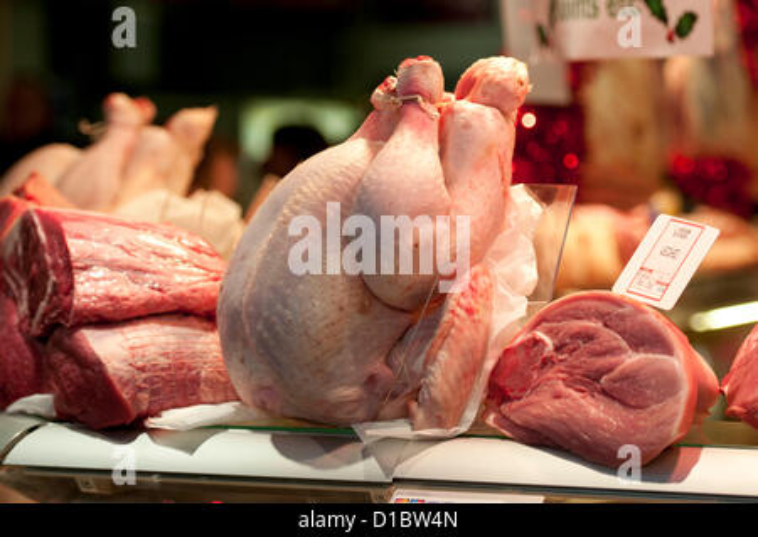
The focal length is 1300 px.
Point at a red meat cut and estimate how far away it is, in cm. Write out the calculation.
Position in the image: (600, 379)
Edges: (489, 382), (716, 379)
Size in the image = √((716 - 489)² + (382 - 379)²) = 227 px
Actual size ≈ 19.4 cm
Distance = focal length · actual size / size in the image = 1300 · 19.4 / 227 = 111.1 cm
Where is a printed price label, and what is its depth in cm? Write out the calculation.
Position in the image: (666, 261)
Edges: (632, 297), (699, 224)
Size in the image = √((699 - 632)² + (297 - 224)²) = 99 px
Actual size ≈ 8.8 cm
Distance = focal length · actual size / size in the image = 1300 · 8.8 / 99 = 115.6 cm
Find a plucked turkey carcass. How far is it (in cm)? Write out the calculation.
Position in the image: (383, 310)
Edges: (295, 414), (494, 58)
Size in the image = √((494 - 295)² + (414 - 58)²) = 408 px
Actual size ≈ 35.9 cm
Distance = focal length · actual size / size in the image = 1300 · 35.9 / 408 = 114.4 cm
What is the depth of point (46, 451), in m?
1.198
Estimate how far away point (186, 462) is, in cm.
115.9
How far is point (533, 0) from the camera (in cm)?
155.5
